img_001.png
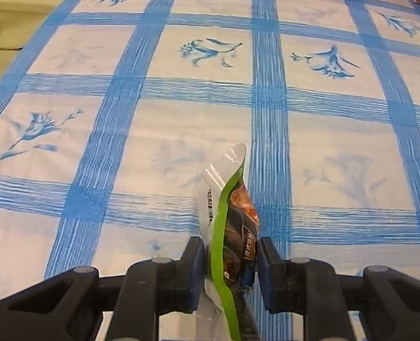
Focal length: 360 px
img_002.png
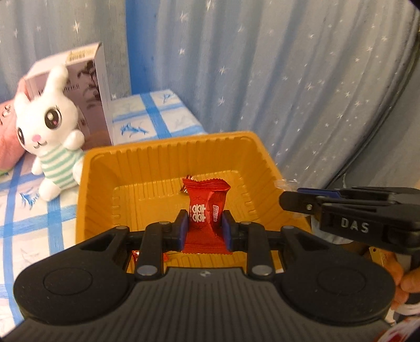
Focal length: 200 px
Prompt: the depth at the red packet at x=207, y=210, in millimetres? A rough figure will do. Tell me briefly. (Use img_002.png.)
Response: Estimated at 142 millimeters.

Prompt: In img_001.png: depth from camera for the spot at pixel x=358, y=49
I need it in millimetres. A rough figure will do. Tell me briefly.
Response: It's roughly 330 millimeters from the lens.

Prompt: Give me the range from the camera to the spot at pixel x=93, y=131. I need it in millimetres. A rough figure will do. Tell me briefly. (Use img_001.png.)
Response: The camera is 257 millimeters from the spot at pixel x=93, y=131.

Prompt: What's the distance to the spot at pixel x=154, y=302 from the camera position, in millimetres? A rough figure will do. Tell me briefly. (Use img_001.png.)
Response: Roughly 81 millimeters.

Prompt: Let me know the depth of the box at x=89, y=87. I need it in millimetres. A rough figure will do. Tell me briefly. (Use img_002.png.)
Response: The box at x=89, y=87 sits about 260 millimeters away.

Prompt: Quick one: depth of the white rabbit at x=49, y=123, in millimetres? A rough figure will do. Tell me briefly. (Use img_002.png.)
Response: It's 203 millimeters away.

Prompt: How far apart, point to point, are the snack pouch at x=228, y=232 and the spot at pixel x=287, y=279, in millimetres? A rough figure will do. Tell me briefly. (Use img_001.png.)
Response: About 49 millimeters apart.

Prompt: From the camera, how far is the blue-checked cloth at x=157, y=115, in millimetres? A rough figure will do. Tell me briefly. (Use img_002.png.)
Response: Its depth is about 442 millimeters.

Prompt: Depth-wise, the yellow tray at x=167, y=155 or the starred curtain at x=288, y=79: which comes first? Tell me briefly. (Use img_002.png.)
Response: the yellow tray

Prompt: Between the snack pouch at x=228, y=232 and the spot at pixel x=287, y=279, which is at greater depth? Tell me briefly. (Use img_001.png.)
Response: The snack pouch at x=228, y=232, I'd say.

